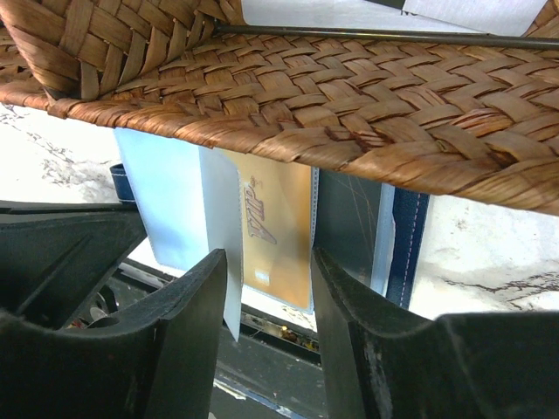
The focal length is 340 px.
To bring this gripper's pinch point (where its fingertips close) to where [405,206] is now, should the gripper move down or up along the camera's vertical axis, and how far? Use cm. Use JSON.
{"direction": "up", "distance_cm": 2.2}

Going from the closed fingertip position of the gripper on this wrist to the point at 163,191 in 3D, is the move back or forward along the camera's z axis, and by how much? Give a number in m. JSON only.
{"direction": "forward", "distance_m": 0.022}

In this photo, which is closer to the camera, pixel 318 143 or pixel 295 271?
pixel 318 143

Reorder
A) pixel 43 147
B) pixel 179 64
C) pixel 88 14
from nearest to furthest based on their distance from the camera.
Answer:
pixel 88 14, pixel 179 64, pixel 43 147

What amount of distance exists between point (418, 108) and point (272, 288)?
12.4 centimetres

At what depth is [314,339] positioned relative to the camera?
0.733 ft

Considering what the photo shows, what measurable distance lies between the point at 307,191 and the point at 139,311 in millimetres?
76

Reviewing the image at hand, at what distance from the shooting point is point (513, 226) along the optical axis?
12.2 cm

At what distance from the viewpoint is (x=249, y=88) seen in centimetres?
8.7

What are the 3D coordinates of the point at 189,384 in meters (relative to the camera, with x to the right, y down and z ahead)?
(-0.024, 0.045, 0.088)

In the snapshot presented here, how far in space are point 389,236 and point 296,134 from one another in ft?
0.278

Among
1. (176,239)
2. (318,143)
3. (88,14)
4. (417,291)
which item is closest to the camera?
(318,143)

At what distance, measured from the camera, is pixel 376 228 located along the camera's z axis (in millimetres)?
132

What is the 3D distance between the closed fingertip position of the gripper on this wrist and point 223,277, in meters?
0.023

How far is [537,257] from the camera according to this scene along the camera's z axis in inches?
4.83

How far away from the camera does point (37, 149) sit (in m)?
0.242

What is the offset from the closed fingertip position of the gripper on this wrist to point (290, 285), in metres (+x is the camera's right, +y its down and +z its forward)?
(0.010, 0.017, 0.020)

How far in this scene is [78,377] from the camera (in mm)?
46

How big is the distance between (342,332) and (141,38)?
0.332ft

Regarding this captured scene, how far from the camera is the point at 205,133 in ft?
0.229

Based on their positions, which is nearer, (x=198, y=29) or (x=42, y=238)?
(x=198, y=29)

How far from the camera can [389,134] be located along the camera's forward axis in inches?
2.47

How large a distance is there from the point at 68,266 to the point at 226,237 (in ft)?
0.284

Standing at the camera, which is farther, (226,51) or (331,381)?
(226,51)

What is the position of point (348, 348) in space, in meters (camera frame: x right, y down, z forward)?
(0.013, 0.027, 0.067)

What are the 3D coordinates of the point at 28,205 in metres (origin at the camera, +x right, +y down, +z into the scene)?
(-0.128, -0.003, 0.171)
